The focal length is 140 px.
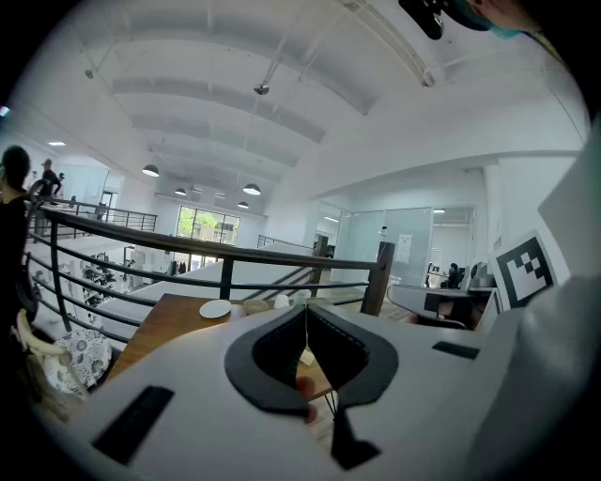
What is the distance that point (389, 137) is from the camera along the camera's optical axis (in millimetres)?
1566

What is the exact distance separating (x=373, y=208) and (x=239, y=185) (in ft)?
15.87

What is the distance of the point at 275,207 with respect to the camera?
4820 mm

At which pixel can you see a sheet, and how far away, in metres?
[403,247], 3.225 metres

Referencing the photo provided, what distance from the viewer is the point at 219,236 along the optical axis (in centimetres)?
464.6

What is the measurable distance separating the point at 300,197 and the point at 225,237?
3.09m

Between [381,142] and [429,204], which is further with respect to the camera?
[429,204]

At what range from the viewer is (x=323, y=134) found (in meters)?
2.94

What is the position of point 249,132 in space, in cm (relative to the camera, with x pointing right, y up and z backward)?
(-129.8, 252.8, -279.8)

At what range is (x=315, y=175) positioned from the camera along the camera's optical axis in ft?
10.32

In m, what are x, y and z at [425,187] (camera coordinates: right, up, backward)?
(3.110, 1.308, -2.832)

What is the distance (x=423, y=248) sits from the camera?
280.7 centimetres

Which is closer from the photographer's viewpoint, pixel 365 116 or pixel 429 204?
pixel 365 116

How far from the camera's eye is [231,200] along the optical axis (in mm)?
4988

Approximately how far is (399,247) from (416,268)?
692mm

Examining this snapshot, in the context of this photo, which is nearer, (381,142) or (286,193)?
(381,142)

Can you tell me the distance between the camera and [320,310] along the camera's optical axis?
9.4cm

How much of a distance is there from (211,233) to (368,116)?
5.52 metres
